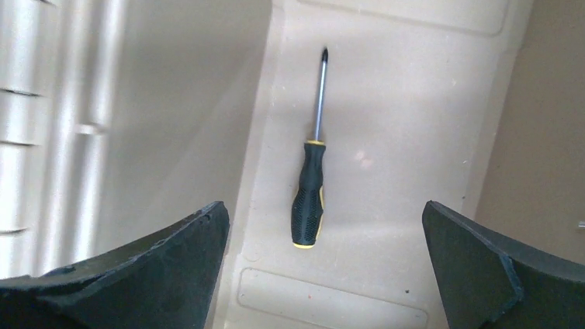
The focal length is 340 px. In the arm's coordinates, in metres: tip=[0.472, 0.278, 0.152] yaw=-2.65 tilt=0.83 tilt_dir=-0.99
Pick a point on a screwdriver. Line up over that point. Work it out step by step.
Screwdriver: pixel (310, 188)
Where the gripper would land: (343, 180)
Offset right in the image ≈ -0.026 m
Offset up in the image ≈ -0.006 m
Image right, in the arm's axes = (cos(yaw), sin(yaw)) = (cos(-2.65), sin(-2.65)) = (-0.882, -0.472)
Image up, in the arm's axes = (-sin(yaw), cos(yaw)) = (0.472, -0.882)
Move = offset right × image right + offset up × image up = -0.026 × (-0.882, -0.472) + (-0.006) × (0.472, -0.882) = (0.020, 0.018) m
Target = tip + move = (0.472, 0.278) + (0.020, 0.018) = (0.492, 0.296) m
Distance to move = √(0.020² + 0.018²) = 0.027 m
Lined up before the move (within 0.02 m)? 0.027 ≥ 0.02, so no
